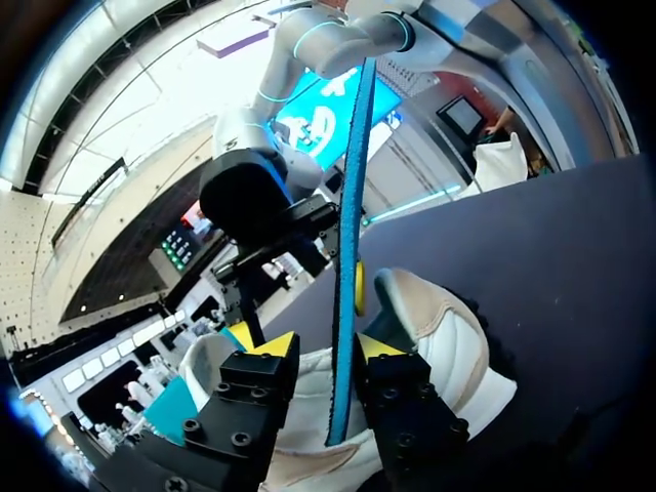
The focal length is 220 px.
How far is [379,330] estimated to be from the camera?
13.2cm

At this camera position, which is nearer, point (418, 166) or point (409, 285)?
point (409, 285)

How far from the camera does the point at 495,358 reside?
0.116 meters

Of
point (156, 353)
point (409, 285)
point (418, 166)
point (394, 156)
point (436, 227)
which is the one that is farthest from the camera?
point (156, 353)

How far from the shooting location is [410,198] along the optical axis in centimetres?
410.1

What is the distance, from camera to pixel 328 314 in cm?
50.2

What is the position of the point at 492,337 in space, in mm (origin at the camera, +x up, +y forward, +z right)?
(-74, 134, 142)

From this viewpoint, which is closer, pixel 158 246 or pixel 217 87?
pixel 217 87

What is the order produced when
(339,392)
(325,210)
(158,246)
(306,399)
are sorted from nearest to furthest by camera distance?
(339,392) < (306,399) < (325,210) < (158,246)

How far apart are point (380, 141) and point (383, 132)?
10.14 inches

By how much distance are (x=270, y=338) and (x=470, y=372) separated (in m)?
0.716

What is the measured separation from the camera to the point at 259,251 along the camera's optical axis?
7.67 inches

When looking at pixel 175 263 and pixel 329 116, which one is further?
pixel 175 263

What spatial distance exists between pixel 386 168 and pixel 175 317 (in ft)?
25.437

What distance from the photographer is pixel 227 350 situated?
125 mm

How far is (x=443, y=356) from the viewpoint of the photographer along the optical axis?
7.9 centimetres

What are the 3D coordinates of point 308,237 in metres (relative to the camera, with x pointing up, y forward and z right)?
(0.012, 0.196, -0.017)

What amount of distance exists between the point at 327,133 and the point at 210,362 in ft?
4.920

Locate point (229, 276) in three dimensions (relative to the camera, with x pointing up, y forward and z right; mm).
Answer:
(-24, 192, -93)

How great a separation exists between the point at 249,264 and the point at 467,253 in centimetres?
28.1

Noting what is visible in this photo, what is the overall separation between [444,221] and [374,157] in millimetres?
4070

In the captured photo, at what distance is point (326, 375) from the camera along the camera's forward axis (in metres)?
0.135

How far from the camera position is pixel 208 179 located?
14.2cm
